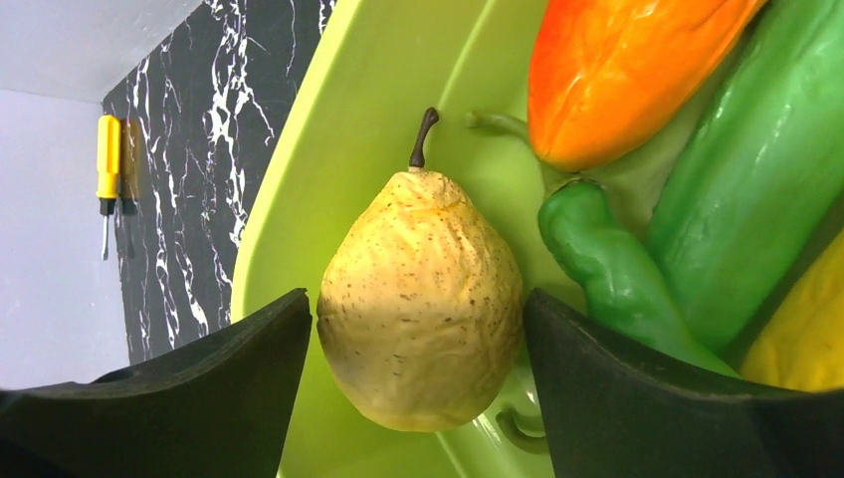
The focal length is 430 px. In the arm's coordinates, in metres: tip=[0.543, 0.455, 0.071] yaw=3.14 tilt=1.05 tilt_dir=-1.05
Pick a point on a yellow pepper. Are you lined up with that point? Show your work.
Yellow pepper: at (795, 354)
Where the gripper would land if lowered vertically: (417, 298)
Gap right in the image ≈ 0.100 m
Gap up in the image ≈ -0.004 m
Image right, in the arm's axes = (cos(yaw), sin(yaw)) = (cos(3.14), sin(3.14)) = (-1.000, 0.002)
Image up, in the arm's axes = (-sin(yaw), cos(yaw)) = (-0.002, -1.000)
Move = gap right × image right + gap up × image up = 0.100 × (-1.000, 0.002) + (-0.004) × (-0.002, -1.000) = (-0.100, 0.004) m
Target = tip + move = (0.543, 0.455) + (-0.100, 0.004) = (0.443, 0.459) m
Length of the move = √((-0.100)² + 0.004²) = 0.100 m
Lined up (within 0.02 m)? 0.100 ≥ 0.02, so no
